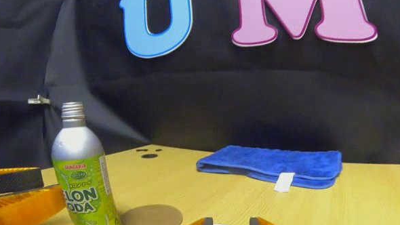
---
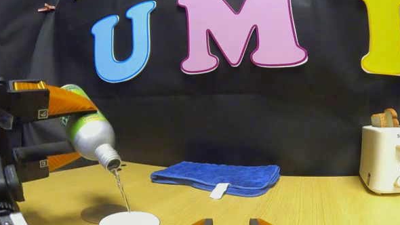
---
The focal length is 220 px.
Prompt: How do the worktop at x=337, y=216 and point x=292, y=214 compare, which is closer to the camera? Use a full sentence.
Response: From the camera's viewpoint, the closer of the worktop at x=337, y=216 and point x=292, y=214 is the worktop at x=337, y=216.

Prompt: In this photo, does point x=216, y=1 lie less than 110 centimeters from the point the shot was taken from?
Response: yes

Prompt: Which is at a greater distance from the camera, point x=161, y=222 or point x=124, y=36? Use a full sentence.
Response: Looking at point x=161, y=222 and point x=124, y=36, the one further back is point x=124, y=36.

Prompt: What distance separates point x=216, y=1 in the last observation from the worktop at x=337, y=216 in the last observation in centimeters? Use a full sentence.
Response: Measured point to point, point x=216, y=1 in the last observation and the worktop at x=337, y=216 in the last observation are 69.7 centimeters apart.

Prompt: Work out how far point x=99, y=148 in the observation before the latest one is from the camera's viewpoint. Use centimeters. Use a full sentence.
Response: The depth of point x=99, y=148 in the observation before the latest one is 20.5 centimeters.

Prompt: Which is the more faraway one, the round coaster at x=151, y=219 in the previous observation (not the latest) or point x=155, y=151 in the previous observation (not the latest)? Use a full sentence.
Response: Depth comparison of the round coaster at x=151, y=219 in the previous observation (not the latest) and point x=155, y=151 in the previous observation (not the latest): the farther is point x=155, y=151 in the previous observation (not the latest).

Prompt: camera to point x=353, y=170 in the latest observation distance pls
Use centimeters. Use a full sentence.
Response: The z-distance from the camera to point x=353, y=170 in the latest observation is 47.5 centimeters.

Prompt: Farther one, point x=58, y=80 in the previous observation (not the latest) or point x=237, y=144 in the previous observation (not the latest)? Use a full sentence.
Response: Of point x=58, y=80 in the previous observation (not the latest) and point x=237, y=144 in the previous observation (not the latest), the one sitting further away is point x=58, y=80 in the previous observation (not the latest).

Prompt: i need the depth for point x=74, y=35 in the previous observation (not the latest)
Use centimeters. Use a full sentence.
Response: The camera's distance to point x=74, y=35 in the previous observation (not the latest) comes out to 97.3 centimeters.

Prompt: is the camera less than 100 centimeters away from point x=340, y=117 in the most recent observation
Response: yes

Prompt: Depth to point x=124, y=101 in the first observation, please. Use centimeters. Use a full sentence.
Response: Point x=124, y=101 in the first observation has a depth from the camera of 89.6 centimeters.

